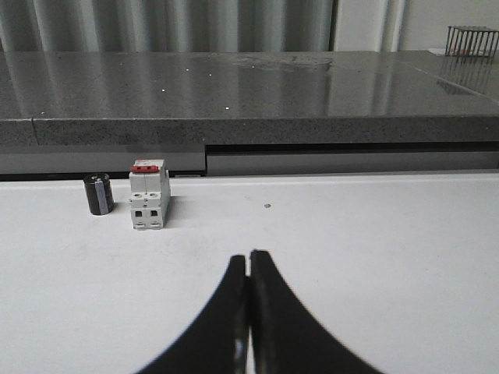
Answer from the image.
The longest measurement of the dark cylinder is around 0.053 m.
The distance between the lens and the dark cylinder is 0.474 m.
